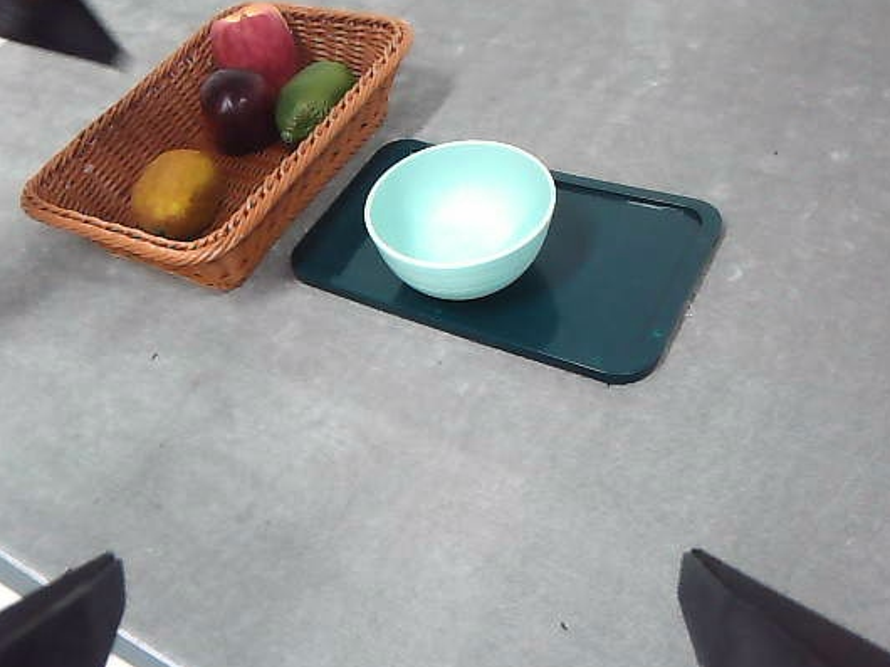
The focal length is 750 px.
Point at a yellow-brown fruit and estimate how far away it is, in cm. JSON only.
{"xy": [175, 192], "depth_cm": 52.6}
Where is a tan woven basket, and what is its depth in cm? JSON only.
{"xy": [113, 160], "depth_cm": 59.1}
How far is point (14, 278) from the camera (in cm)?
58.5
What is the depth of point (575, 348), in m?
0.461
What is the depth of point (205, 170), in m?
0.540
